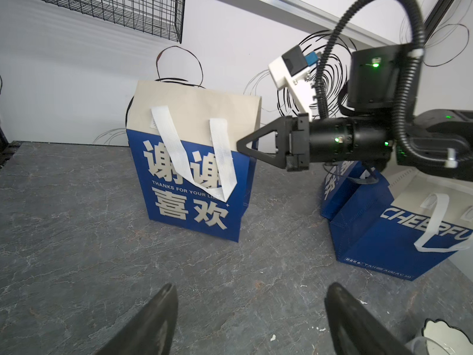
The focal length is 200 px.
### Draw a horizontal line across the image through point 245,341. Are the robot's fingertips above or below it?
above

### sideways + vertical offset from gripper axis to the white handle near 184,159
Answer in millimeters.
left: 106 mm; down: 28 mm

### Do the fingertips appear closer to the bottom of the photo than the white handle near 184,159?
yes

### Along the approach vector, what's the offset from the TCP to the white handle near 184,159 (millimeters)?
approx. 230 mm

